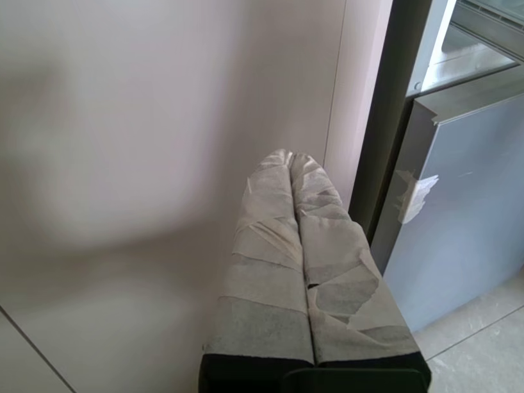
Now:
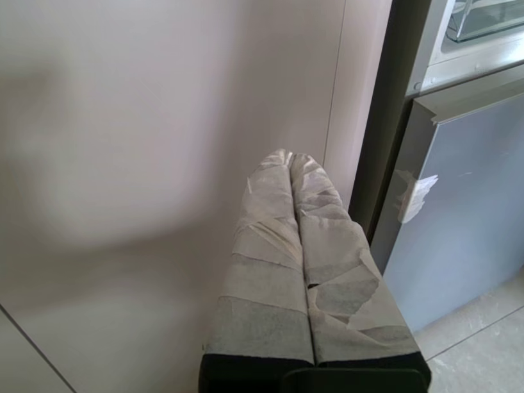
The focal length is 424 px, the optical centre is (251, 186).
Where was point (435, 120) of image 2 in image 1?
[436, 121]
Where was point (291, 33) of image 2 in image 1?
[292, 34]
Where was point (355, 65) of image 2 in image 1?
[356, 65]
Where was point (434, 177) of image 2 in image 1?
[435, 177]
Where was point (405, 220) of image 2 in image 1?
[405, 221]
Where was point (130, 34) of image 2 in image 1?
[130, 35]
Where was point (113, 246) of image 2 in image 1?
[113, 247]
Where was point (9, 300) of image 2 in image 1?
[9, 301]
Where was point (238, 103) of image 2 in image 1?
[238, 104]
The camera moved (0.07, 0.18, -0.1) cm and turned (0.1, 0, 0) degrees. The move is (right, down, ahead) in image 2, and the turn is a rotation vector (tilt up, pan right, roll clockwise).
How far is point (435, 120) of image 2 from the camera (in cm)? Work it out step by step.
In image 1: (436, 121)
Lens distortion: small
Without the rotation = (436, 121) rotated by (-0.1, 0, 0) degrees = (436, 122)
Shift in y = 122 − 120 = 2 px, too small to triangulate
Estimated depth ≈ 54.2 cm
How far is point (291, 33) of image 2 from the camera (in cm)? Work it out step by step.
In image 1: (292, 34)
Lens distortion: small
Without the rotation = (292, 34) rotated by (-0.1, 0, 0) degrees = (292, 35)
Shift in y = 35 − 33 = 2 px, too small to triangulate
Estimated depth ≈ 45.0 cm
